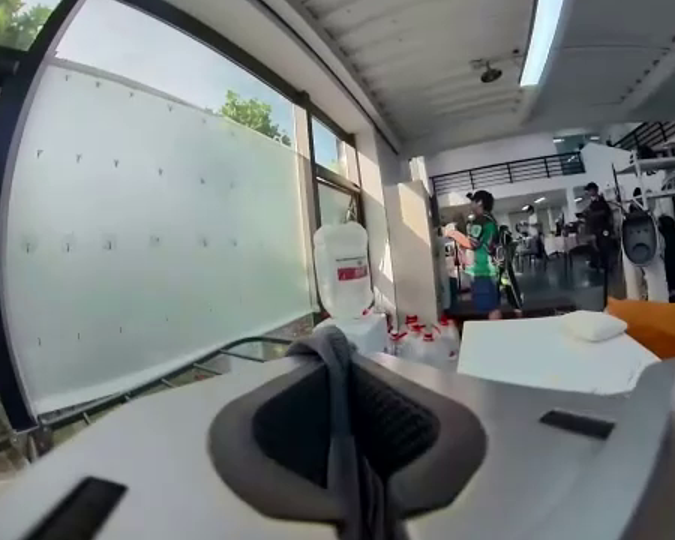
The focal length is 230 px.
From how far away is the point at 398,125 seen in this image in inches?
108.77

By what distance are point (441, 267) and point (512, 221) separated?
13.243ft

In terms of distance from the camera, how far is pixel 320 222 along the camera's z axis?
1727 mm

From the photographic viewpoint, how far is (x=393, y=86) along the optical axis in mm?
1907

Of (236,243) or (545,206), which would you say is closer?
(236,243)

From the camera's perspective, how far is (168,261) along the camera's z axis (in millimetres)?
827

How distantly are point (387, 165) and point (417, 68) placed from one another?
1236 mm

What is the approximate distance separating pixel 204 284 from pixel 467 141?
364.3cm

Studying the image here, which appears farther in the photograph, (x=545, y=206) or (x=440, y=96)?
(x=545, y=206)

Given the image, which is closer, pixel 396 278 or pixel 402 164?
pixel 396 278

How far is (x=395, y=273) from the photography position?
96.32 inches

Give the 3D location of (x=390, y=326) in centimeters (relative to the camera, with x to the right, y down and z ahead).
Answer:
(55.2, 59.3, 231.8)

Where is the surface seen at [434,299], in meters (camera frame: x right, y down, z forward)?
(1.001, 0.317, 2.252)

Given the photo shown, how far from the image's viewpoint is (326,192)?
201.2cm

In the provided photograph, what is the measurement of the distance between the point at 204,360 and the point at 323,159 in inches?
75.07

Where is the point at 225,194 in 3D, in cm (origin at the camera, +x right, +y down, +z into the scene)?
(-59.8, -39.4, 108.4)

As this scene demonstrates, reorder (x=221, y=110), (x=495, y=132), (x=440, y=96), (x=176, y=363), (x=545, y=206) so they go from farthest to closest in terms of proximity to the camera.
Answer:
(x=545, y=206), (x=495, y=132), (x=440, y=96), (x=221, y=110), (x=176, y=363)

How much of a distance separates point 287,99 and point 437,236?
6.926 ft

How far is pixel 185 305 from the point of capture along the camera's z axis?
2.912 ft

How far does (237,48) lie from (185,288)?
1499 mm

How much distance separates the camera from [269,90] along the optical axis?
4.400 feet

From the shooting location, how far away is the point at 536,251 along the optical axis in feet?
15.211

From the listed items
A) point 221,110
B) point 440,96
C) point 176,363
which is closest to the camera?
point 176,363
